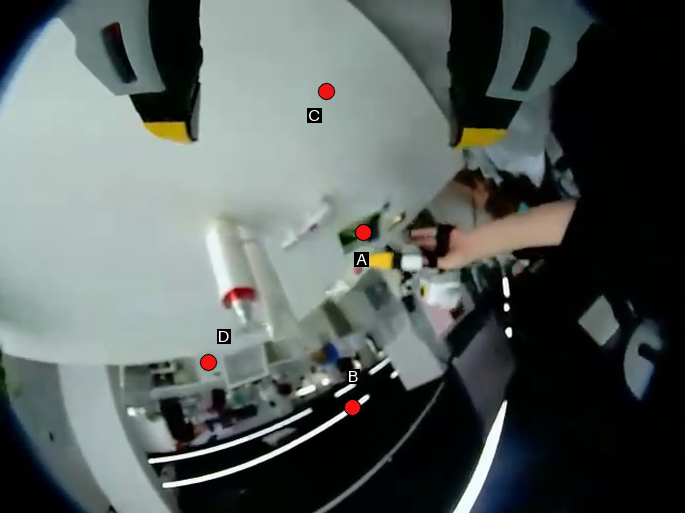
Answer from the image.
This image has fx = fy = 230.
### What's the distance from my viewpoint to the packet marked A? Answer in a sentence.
It's 570mm away.

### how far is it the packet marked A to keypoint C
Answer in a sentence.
My estimate is 387mm.

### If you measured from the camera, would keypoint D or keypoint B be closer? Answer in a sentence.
That's keypoint D.

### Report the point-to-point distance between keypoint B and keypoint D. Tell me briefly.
Looks like 4345mm.

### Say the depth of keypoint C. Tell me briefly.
Around 223mm.

